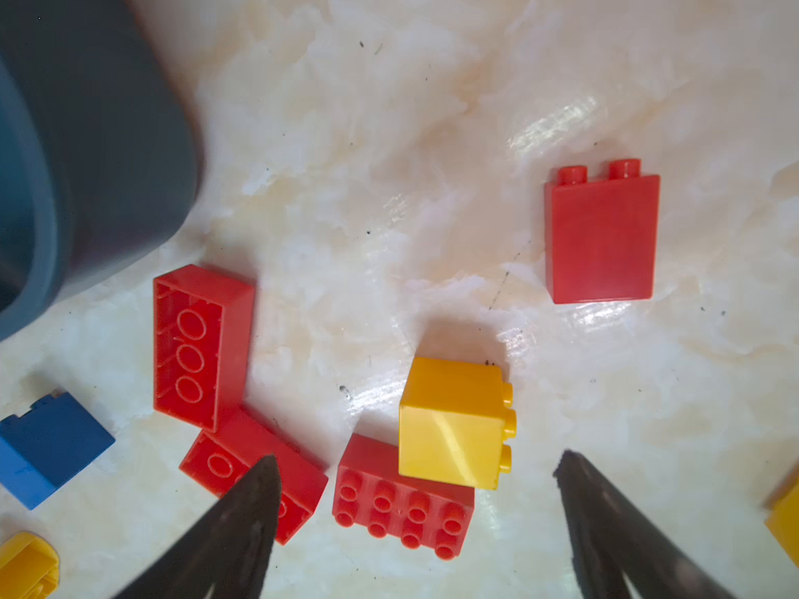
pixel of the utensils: Not in frame
the yellow brick at pixel (452, 423) measured width (m): 0.04
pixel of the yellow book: No yellow book visible
